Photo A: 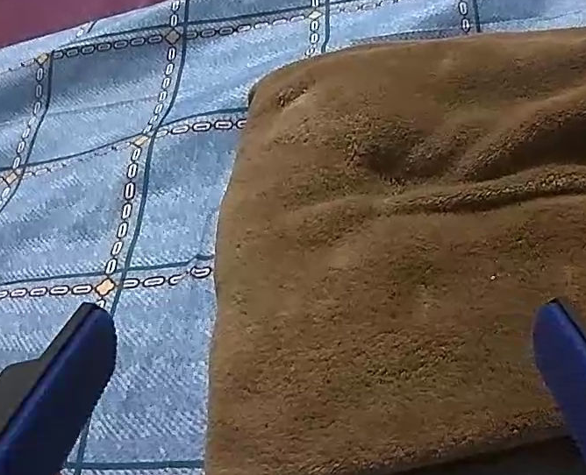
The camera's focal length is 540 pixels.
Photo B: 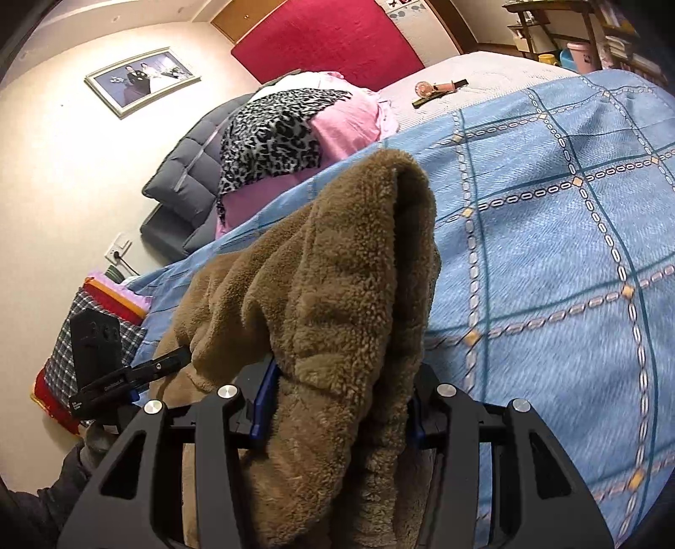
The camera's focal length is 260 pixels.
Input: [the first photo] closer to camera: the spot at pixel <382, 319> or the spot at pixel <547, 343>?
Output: Of the spot at pixel <382, 319> and the spot at pixel <547, 343>, the camera is closer to the spot at pixel <547, 343>.
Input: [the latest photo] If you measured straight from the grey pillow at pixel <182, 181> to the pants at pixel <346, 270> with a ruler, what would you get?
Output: The segment joining the grey pillow at pixel <182, 181> and the pants at pixel <346, 270> has a length of 149.3 cm.
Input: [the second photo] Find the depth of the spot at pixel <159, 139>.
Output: As far as I can tell, the spot at pixel <159, 139> is 134.0 cm from the camera.
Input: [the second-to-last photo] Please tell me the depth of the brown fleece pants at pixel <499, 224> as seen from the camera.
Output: The distance between the lens and the brown fleece pants at pixel <499, 224> is 20.1 cm.
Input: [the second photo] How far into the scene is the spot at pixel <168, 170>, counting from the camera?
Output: Along the camera's viewing axis, the spot at pixel <168, 170> is 113.2 cm out.
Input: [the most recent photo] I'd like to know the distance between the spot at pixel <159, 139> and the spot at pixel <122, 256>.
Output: distance from the spot at pixel <159, 139> to the spot at pixel <122, 256> is roughly 93.4 cm
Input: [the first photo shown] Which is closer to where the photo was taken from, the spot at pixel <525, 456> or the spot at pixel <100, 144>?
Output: Of the spot at pixel <525, 456> and the spot at pixel <100, 144>, the one in front from the camera's view is the spot at pixel <525, 456>.
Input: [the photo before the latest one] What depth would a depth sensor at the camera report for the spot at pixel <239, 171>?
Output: As far as I can tell, the spot at pixel <239, 171> is 26.0 cm from the camera.
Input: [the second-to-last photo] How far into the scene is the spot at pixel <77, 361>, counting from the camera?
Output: Seen from the camera, the spot at pixel <77, 361> lies at a depth of 9.9 cm.
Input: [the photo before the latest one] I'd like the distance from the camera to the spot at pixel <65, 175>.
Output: In camera coordinates, the spot at pixel <65, 175> has a depth of 38.5 cm.
